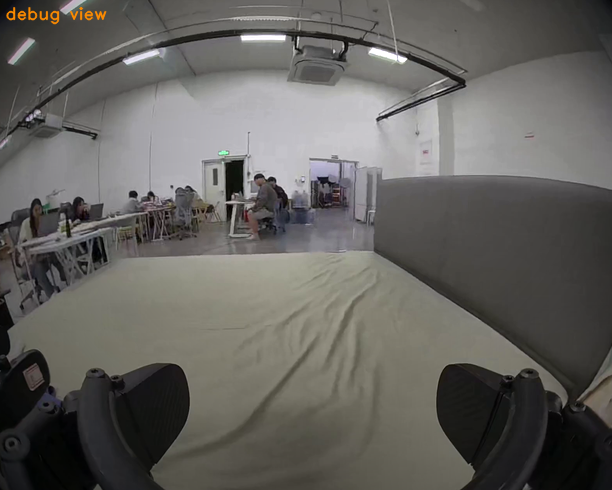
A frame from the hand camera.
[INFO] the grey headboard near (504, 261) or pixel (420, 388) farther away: the grey headboard near (504, 261)
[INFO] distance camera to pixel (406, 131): 7.19 m
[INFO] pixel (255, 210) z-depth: 4.15 m
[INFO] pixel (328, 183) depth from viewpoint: 7.88 m
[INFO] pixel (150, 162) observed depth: 5.92 m
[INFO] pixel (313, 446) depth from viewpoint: 0.27 m
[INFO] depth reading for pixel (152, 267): 1.17 m
